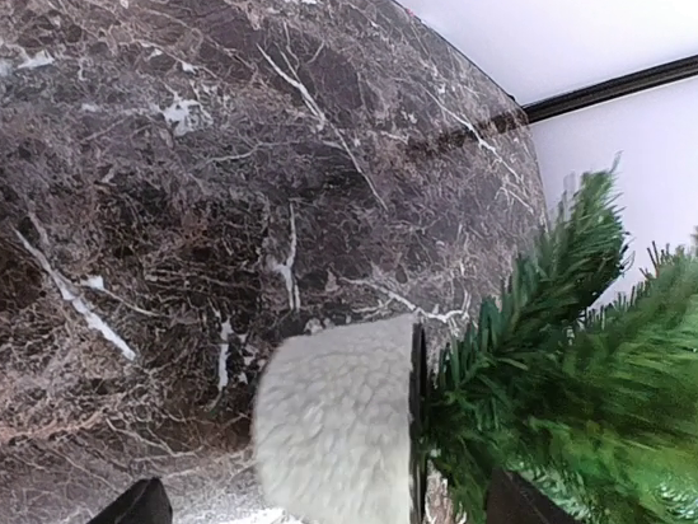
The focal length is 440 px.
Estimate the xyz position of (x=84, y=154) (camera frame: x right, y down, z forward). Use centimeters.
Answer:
(-13.3, -5.6, 18.8)

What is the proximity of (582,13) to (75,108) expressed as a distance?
0.667 m

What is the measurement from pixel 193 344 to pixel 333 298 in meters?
0.113

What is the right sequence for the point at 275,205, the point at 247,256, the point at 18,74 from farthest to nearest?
1. the point at 275,205
2. the point at 247,256
3. the point at 18,74

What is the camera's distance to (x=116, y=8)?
0.207 m

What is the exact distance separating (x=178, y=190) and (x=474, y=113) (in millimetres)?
465

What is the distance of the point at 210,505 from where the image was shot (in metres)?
0.207

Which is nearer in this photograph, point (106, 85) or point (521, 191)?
point (106, 85)

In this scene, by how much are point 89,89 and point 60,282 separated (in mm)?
105

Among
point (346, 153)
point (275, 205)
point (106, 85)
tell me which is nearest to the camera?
point (106, 85)

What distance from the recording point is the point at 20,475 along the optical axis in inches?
5.46

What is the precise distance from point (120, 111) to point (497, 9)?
541mm

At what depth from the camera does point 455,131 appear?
50.6 cm

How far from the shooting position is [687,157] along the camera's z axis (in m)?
0.634

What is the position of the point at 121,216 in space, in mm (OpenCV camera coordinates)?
(-115, -24, 200)

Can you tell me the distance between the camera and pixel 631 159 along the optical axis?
0.712 m

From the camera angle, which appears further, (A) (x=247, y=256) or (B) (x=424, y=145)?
(B) (x=424, y=145)

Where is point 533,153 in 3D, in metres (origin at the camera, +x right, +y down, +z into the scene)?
(0.349, -0.204, 0.758)

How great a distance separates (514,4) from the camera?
0.513 meters

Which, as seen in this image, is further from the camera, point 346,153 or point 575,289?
point 346,153

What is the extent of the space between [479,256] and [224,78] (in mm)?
348

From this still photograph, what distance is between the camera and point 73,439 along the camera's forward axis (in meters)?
0.162

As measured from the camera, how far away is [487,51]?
636 mm
